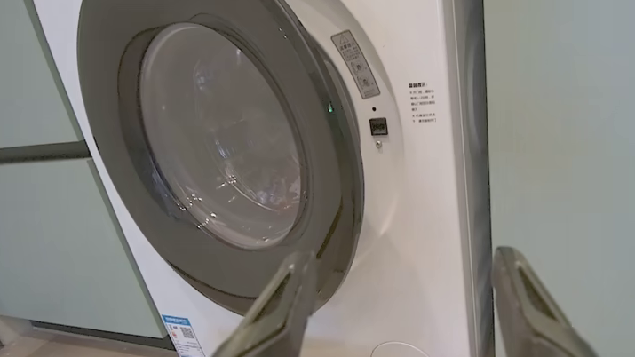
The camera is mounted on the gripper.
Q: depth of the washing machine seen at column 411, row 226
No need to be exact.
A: The z-distance from the camera to the washing machine seen at column 411, row 226 is 56 centimeters.
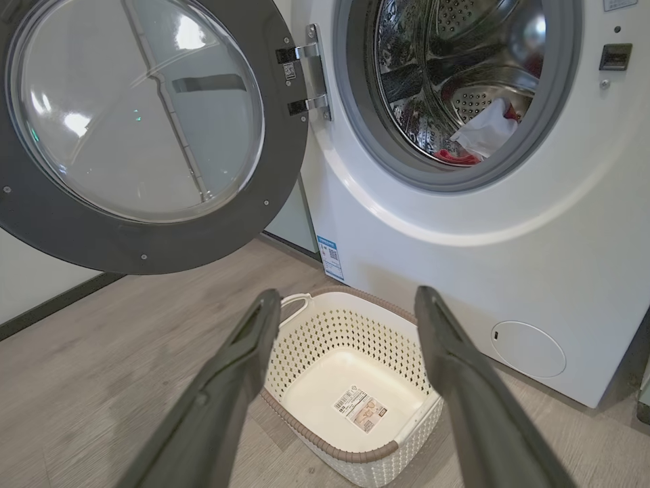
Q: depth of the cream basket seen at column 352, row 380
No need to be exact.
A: The z-distance from the camera to the cream basket seen at column 352, row 380 is 59 centimeters.
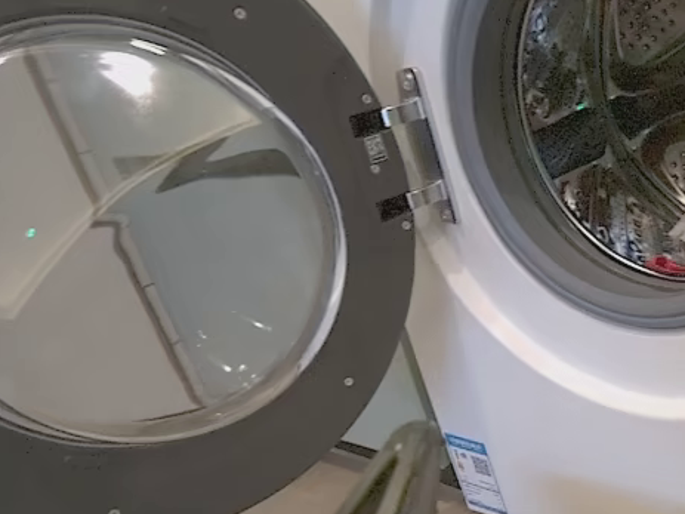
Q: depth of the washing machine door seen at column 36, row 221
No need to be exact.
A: The z-distance from the camera to the washing machine door seen at column 36, row 221 is 55 centimeters.
